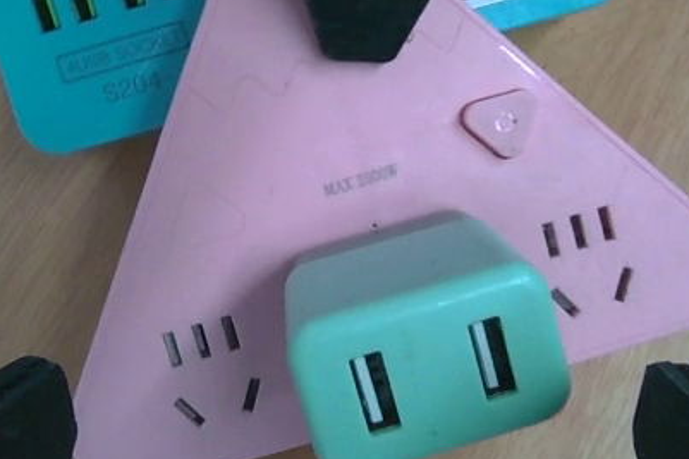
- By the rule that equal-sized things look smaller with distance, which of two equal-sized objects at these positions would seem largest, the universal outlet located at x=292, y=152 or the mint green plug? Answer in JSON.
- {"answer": "the mint green plug"}
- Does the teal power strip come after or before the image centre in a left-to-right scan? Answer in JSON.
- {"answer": "before"}
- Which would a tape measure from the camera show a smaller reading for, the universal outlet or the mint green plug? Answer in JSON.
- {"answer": "the mint green plug"}
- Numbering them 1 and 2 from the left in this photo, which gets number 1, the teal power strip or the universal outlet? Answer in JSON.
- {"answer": "the teal power strip"}
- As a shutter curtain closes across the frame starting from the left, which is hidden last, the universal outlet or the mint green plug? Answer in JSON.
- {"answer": "the mint green plug"}
